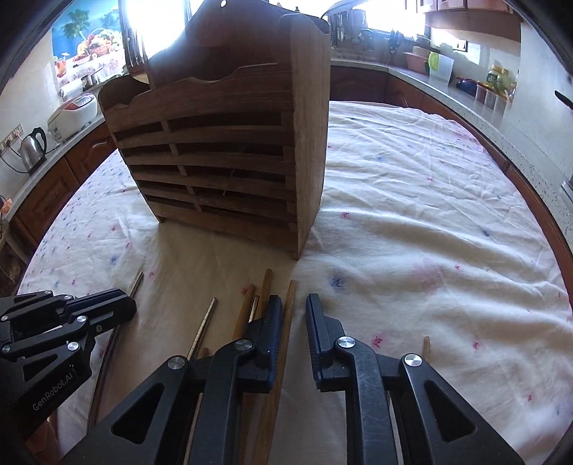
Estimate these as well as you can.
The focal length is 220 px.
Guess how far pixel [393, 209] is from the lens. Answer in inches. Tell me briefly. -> It's about 6.8 inches away.
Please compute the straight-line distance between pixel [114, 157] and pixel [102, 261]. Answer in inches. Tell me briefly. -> approx 12.2 inches
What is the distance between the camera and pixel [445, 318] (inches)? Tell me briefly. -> Maybe 4.4 inches.
